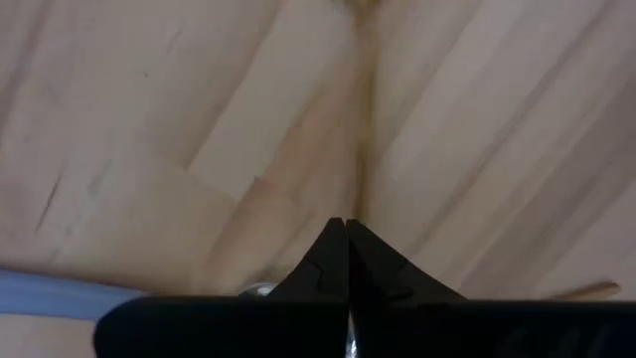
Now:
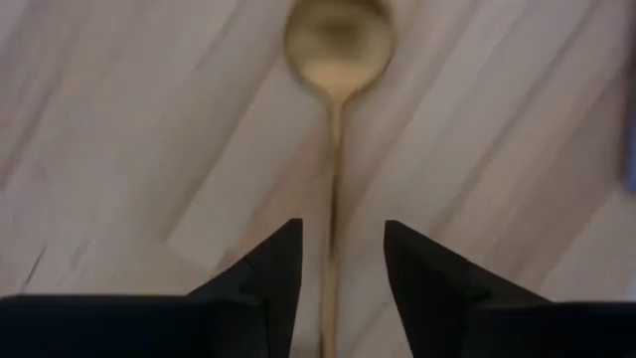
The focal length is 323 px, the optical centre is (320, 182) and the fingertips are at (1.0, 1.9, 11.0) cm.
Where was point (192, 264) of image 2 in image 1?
[214, 190]
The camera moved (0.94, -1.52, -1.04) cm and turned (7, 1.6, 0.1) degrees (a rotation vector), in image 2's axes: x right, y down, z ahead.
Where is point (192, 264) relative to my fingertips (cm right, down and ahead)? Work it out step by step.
In image 1: (214, 190)
Lens distortion: small
With the camera's turn undone = (214, 190) rotated by (-7, -1.6, -0.1) degrees = (203, 230)
Shift in y = 230 - 264 = -34 px
Pixels from centre = 230 - 182 = 48 px
Depth = (focal length · move down - pixels from centre · move ahead) / shift = (323 · (-1.52) - 48 · (-1.04)) / (-34) = (-490.96 - (-49.92)) / (-34) = -441.04 / (-34) = 13.0 cm
Right of the camera = (x - centre x) · depth / focal length = (192 - 320) · 13.0 / 323 = -5.2 cm
Down from the camera = (y - centre y) · depth / focal length = (264 - 182) · 13.0 / 323 = 3.3 cm
From the fingertips = (right, down, depth) - fingertips = (-5.2, 3.3, 13.0) - (1.0, 1.9, 11.0) = (-6.2, 1.4, 2.0) cm
Would closing now pinch that exact spot? no
